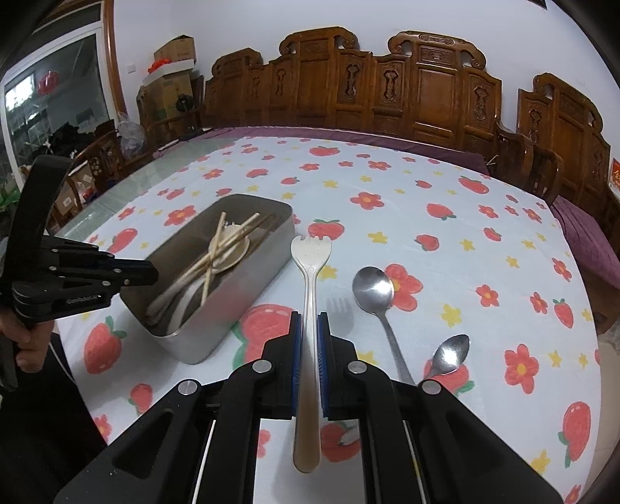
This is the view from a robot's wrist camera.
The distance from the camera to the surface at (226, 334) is 22.2 centimeters.
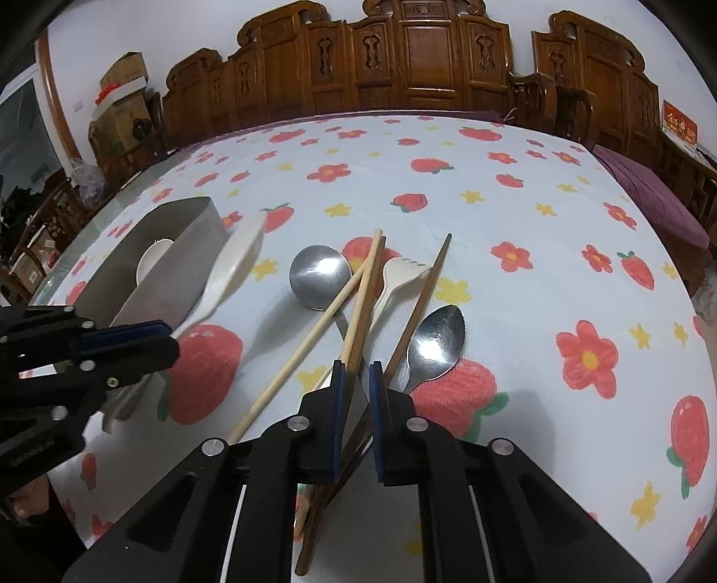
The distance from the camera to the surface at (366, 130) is 43.5 centimeters.
